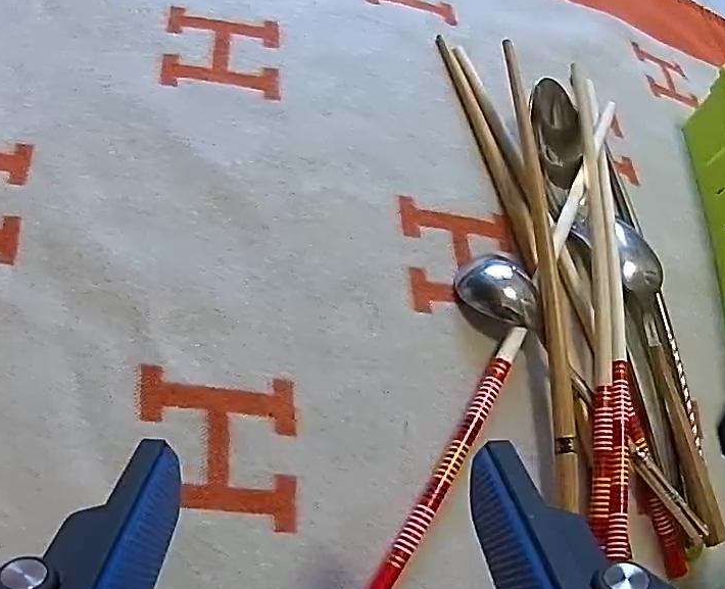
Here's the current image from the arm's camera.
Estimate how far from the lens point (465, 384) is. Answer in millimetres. 207 millimetres
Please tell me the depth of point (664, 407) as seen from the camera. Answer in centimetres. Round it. 23 centimetres
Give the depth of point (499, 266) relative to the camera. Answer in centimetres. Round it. 22 centimetres
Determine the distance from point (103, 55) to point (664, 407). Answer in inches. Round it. 10 inches
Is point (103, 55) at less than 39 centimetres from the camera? Yep
